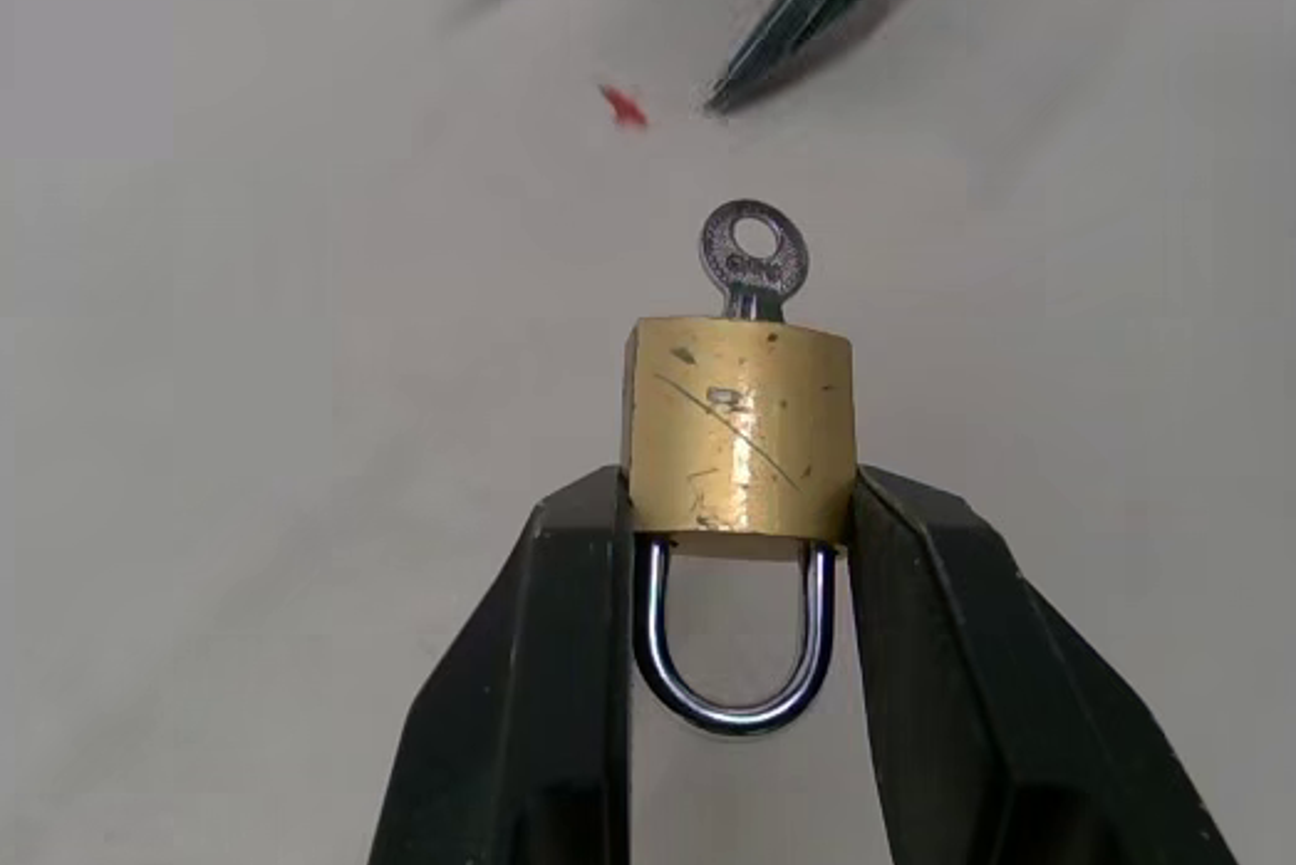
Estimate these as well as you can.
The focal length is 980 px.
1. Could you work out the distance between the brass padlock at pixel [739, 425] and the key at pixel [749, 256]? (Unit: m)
approximately 0.02 m
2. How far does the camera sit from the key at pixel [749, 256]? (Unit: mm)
approximately 104 mm
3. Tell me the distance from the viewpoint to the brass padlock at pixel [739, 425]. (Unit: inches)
approximately 4 in
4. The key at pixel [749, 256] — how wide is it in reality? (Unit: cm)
approximately 1 cm
